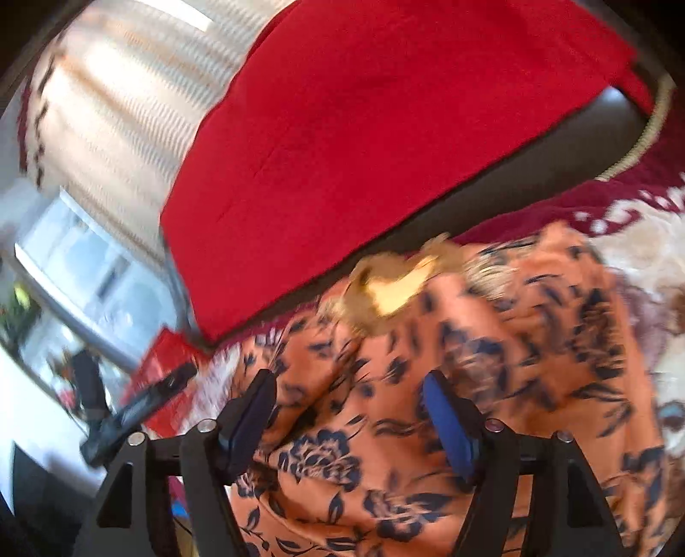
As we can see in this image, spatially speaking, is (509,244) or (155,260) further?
(155,260)

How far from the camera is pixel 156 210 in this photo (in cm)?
85.9

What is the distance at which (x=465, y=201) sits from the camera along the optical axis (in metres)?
0.283

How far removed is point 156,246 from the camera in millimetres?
1005

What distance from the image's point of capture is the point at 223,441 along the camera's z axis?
0.209 ft

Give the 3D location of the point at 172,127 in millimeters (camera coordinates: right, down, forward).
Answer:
(-580, -571, 598)

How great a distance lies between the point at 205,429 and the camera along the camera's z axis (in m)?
0.065

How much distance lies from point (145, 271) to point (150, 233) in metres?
0.260

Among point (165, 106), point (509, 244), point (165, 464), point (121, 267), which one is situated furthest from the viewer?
point (121, 267)

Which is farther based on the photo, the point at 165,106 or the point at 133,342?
the point at 133,342

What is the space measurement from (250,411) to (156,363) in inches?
28.49

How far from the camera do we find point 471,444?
6.2cm

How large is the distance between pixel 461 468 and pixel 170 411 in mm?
768

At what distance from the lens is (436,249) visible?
286 mm

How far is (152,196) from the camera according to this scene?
804 mm

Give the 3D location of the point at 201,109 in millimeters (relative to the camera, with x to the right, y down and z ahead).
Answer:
(-440, -576, 558)

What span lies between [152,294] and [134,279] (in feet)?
0.443
